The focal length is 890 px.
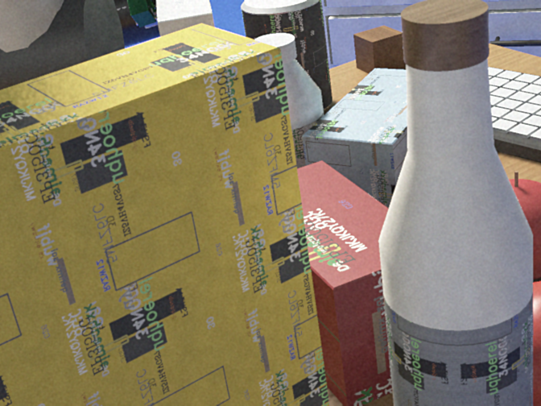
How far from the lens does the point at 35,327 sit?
0.323 metres

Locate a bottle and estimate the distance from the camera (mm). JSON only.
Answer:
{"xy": [455, 228], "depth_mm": 324}

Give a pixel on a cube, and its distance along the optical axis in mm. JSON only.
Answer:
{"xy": [379, 49], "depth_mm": 895}

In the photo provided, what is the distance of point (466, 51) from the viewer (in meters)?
0.302

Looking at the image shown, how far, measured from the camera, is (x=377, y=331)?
461 millimetres

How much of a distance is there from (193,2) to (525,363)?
1.175ft

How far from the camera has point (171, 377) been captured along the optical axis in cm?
36.9

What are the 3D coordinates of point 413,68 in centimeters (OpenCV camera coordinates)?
(5.0, -4.7, 31.3)

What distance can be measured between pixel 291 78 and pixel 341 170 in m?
0.073

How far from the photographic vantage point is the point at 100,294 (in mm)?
335

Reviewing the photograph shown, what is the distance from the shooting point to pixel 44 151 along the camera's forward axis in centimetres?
30.4

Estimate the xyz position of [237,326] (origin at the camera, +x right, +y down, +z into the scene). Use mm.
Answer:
(-14, 53, 381)

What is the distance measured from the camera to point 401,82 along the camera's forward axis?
655mm

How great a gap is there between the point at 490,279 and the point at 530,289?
2.8 centimetres

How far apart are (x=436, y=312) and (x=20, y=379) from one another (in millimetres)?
158

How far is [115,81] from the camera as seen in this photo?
0.338m
